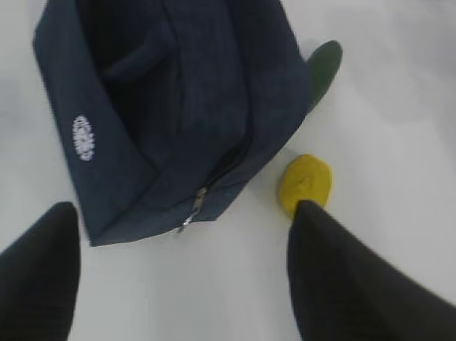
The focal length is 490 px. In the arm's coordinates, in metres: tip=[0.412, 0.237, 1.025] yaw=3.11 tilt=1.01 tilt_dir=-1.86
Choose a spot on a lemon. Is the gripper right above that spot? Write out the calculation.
Lemon: at (305, 179)
Spot straight below the gripper: below the picture
Offset right in the picture: about 0.227 m
Offset up in the picture: about 0.162 m
Picture right, in the arm's axes = (cos(yaw), sin(yaw)) = (cos(3.11), sin(3.11)) = (-1.000, 0.032)
Picture up, in the arm's axes = (-sin(yaw), cos(yaw)) = (-0.032, -1.000)
Move = offset right * picture right + offset up * picture up = 0.227 * (-1.000, 0.032) + 0.162 * (-0.032, -1.000) = (-0.232, -0.155) m
Target = tip + move = (0.412, 0.237) + (-0.232, -0.155) = (0.180, 0.082) m
Length of the move = sqrt((-0.232)^2 + (-0.155)^2) = 0.279 m
Lined up (within 0.02 m)? 0.279 >= 0.02, so no
